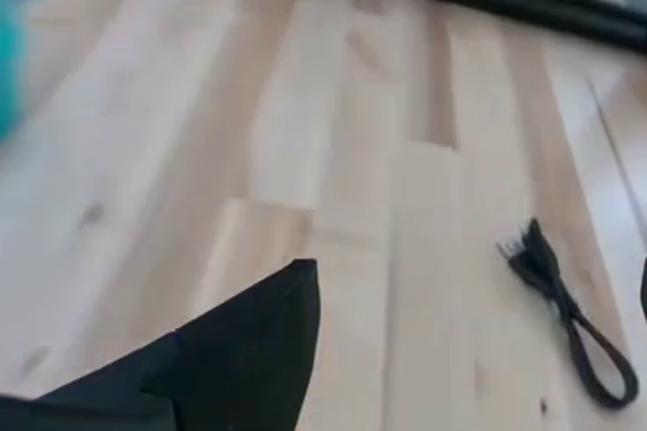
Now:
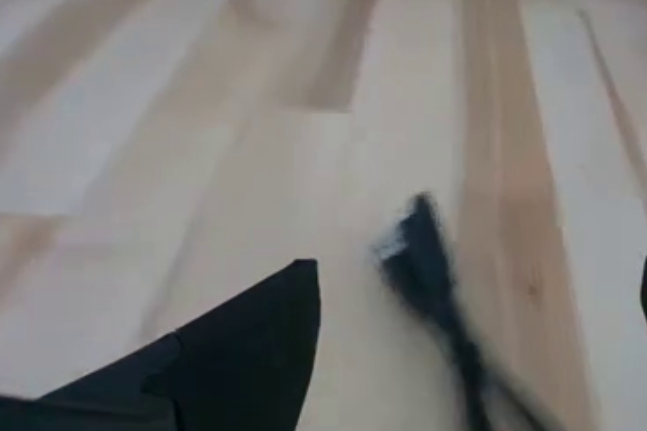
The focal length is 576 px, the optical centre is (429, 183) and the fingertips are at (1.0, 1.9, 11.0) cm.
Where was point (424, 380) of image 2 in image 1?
[544, 335]
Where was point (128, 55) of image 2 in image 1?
[296, 86]
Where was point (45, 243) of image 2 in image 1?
[310, 229]
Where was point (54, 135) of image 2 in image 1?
[277, 148]
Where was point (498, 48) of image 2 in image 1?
[539, 105]
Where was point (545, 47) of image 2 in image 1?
[568, 106]
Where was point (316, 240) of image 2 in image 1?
[466, 240]
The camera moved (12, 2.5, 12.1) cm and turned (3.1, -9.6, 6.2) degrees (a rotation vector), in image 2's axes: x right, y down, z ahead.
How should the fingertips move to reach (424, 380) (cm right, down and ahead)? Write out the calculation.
Same point in image 1: (544, 335)
Lens distortion: small
With the camera's turn undone = (544, 335) rotated by (-3.1, 9.6, -6.2) degrees = (670, 358)
Disparity in x = 670 - 424 = 246 px
Pixels from centre = 670 - 429 = 241 px
Depth = (focal length · move right - pixels from centre · move ahead) / disparity = (576 · 12 - 241 · 12.1) / 246 = (6912 - 2916.1) / 246 = 3995.9 / 246 = 16.2 cm
Right of the camera = (x - centre x) · depth / focal length = (424 - 429) · 16.2 / 576 = -0.1 cm
Down from the camera = (y - centre y) · depth / focal length = (380 - 183) · 16.2 / 576 = 5.5 cm
Offset = (right, down, depth) - fingertips = (-0.1, 5.5, 16.2) - (1.0, 1.9, 11.0) = (-1.1, 3.6, 5.2) cm
Between the fingers? no
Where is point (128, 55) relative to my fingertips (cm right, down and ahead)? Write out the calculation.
Same point in image 1: (296, 86)
Lens distortion: small
With the camera's turn undone = (296, 86) rotated by (-3.1, 9.6, -6.2) degrees = (388, 129)
Disparity in x = 388 - 128 = 260 px
Pixels from centre = 388 - 429 = -41 px
Depth = (focal length · move right - pixels from centre · move ahead) / disparity = (576 · 12 - (-41) · 12.1) / 260 = (6912 - (-496.1)) / 260 = 7408.1 / 260 = 28.5 cm
Right of the camera = (x - centre x) · depth / focal length = (128 - 429) · 28.5 / 576 = -14.9 cm
Down from the camera = (y - centre y) · depth / focal length = (55 - 183) · 28.5 / 576 = -6.3 cm
Offset = (right, down, depth) - fingertips = (-14.9, -6.3, 28.5) - (1.0, 1.9, 11.0) = (-15.9, -8.2, 17.5) cm
Between the fingers? no
